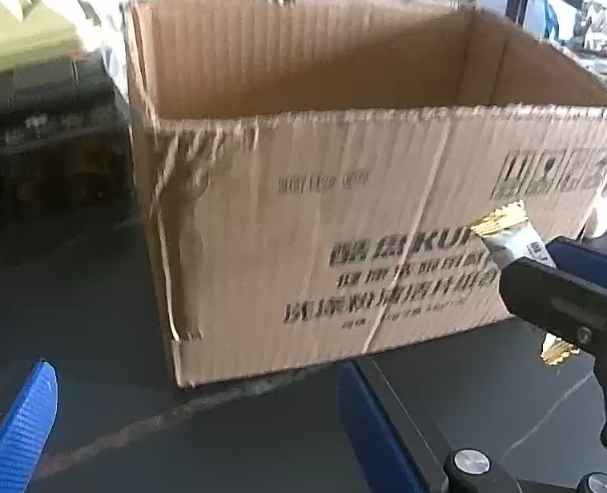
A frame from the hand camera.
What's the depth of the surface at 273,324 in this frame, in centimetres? 21.8 cm.
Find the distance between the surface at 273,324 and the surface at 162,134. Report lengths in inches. The distance is about 4.2 in.
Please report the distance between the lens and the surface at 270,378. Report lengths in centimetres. About 24.9 cm from the camera.
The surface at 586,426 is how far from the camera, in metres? 0.242 m.
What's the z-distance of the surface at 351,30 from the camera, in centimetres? Somewhere near 28.5 cm.
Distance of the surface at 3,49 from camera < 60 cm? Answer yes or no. Yes
